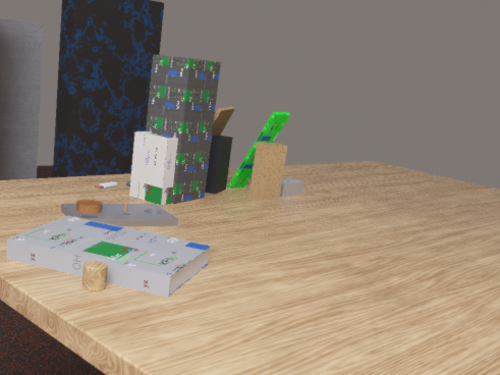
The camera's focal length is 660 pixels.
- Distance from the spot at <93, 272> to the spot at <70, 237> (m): 0.12 metres
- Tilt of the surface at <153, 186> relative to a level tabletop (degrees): 90 degrees
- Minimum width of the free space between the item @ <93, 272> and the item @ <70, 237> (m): 0.01 metres
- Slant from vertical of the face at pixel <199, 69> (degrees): 0 degrees
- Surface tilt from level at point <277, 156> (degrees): 90 degrees
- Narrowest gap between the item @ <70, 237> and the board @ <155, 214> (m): 0.03 metres
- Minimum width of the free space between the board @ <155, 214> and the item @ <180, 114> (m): 0.07 metres
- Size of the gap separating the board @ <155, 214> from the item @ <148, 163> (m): 0.04 metres
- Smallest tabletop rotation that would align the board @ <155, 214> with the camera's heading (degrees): 57 degrees
